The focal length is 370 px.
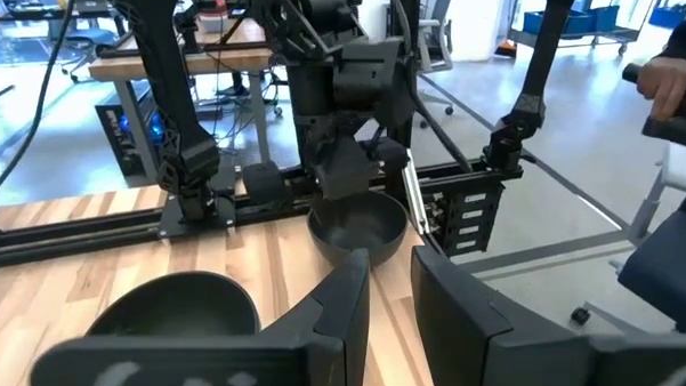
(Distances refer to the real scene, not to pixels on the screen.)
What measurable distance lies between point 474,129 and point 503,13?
8.332ft

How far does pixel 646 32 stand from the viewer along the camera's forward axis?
15.055ft

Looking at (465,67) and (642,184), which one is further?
(465,67)

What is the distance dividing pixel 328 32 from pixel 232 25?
1.865 meters

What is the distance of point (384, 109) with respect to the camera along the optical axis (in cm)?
33.7

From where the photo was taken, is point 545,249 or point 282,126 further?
point 282,126

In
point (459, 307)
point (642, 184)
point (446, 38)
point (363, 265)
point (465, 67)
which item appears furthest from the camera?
point (465, 67)

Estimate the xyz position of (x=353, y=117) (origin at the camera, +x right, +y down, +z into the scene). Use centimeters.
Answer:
(1.1, -7.6, 37.4)

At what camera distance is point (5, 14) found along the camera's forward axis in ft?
10.664

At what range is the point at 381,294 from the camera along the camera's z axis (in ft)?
1.719

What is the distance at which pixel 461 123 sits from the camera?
10.065 feet

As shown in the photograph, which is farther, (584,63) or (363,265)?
(584,63)

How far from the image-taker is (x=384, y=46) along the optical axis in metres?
0.325

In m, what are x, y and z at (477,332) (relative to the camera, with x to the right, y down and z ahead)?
(0.022, 0.023, 0.060)

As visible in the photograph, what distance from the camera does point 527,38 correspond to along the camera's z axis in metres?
4.452

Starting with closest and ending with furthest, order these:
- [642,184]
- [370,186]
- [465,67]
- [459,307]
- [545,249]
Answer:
1. [459,307]
2. [370,186]
3. [545,249]
4. [642,184]
5. [465,67]

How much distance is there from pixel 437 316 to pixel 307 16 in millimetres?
324

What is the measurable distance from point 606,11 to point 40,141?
20.005 ft

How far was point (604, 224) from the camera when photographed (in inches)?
76.72

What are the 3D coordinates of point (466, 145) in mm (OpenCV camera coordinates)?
(922, -353, 2737)

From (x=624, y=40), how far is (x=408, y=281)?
5738 millimetres

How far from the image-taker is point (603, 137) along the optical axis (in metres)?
2.815

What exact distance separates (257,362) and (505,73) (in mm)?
4753
